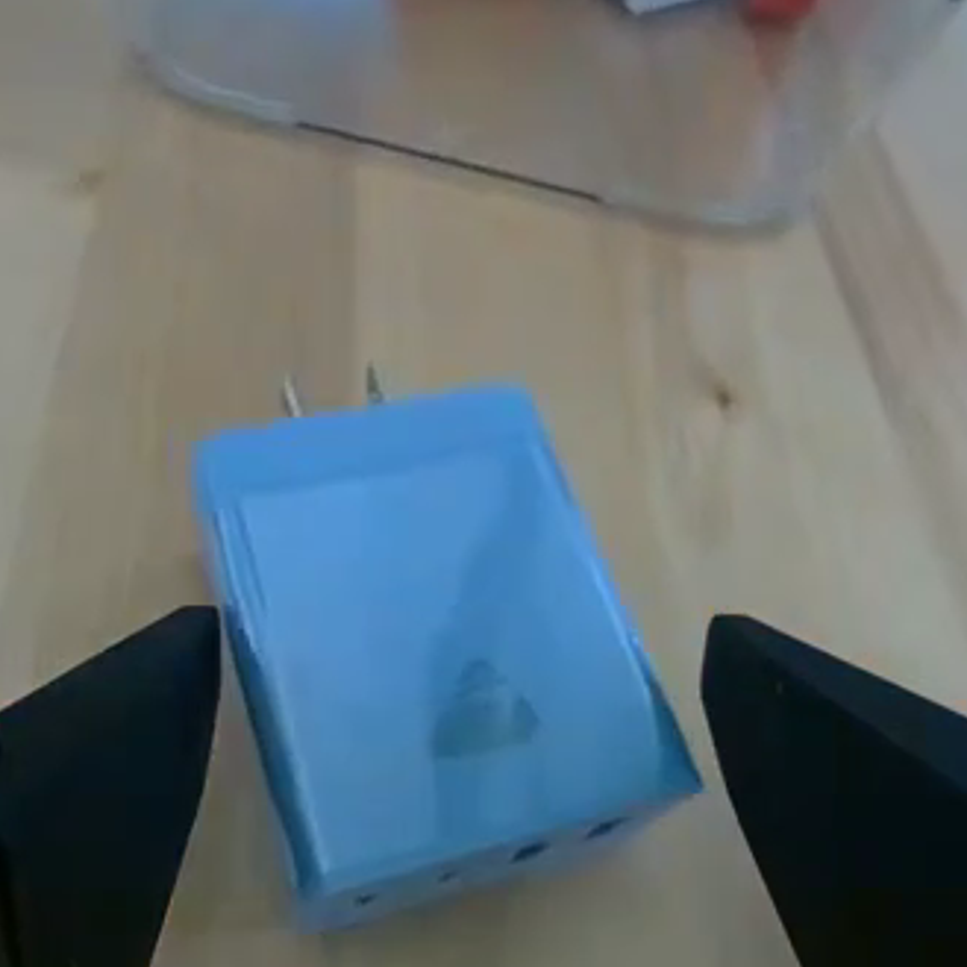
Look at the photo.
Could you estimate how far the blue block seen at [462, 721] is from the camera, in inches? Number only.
3.9

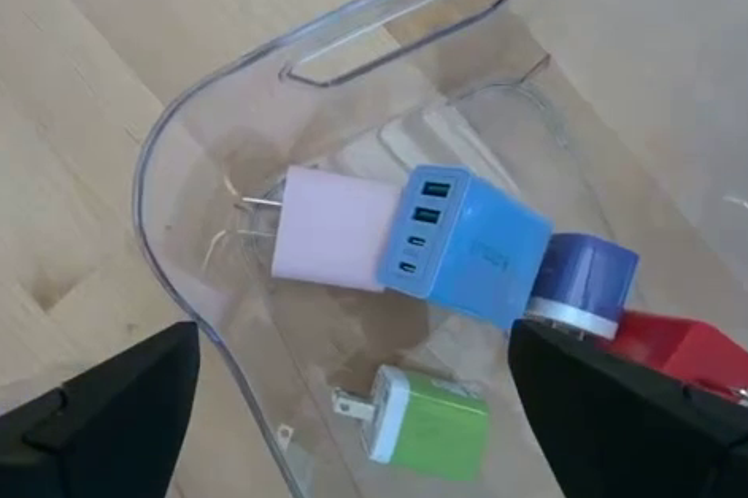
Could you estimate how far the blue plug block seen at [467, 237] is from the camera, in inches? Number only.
6.8

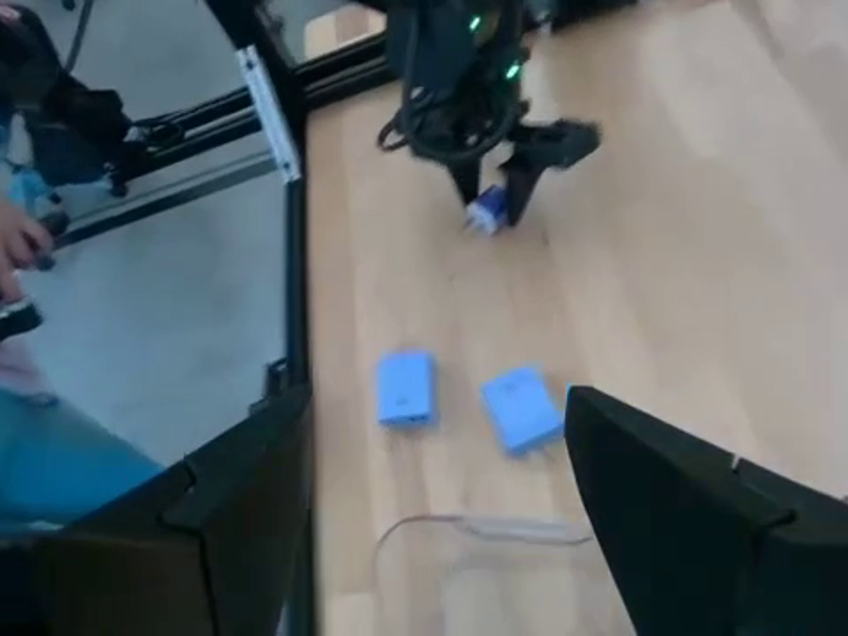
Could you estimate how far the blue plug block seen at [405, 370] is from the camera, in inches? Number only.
18.6

